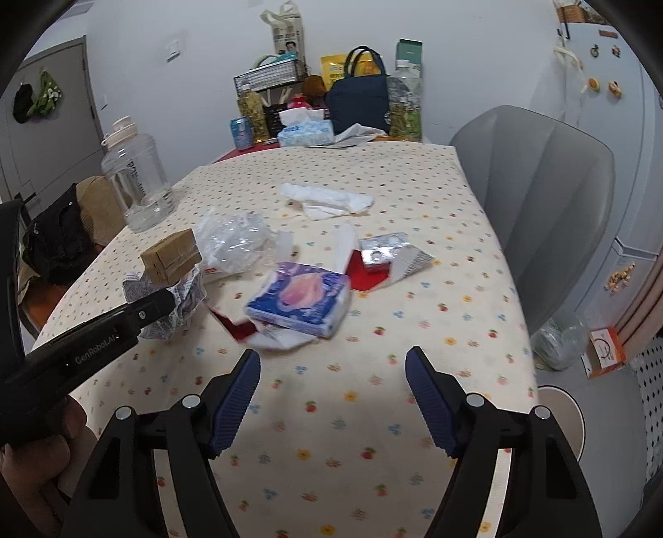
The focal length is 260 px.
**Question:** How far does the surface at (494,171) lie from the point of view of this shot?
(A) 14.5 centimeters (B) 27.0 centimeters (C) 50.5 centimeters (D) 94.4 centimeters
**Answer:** C

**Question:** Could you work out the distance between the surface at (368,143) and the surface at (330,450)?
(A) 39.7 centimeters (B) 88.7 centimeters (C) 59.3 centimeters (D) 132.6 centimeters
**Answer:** C

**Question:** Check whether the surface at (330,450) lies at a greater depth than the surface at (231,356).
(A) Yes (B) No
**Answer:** B

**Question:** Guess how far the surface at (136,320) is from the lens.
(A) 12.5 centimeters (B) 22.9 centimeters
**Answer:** A

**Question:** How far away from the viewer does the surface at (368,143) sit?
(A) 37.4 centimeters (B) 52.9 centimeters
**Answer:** B

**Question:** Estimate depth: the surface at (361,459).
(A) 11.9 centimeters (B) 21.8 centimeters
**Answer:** A

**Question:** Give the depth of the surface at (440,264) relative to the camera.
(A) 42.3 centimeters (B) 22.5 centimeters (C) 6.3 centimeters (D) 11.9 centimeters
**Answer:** B

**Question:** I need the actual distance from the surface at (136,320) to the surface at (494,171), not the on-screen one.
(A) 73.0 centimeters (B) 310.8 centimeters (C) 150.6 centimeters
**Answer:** A

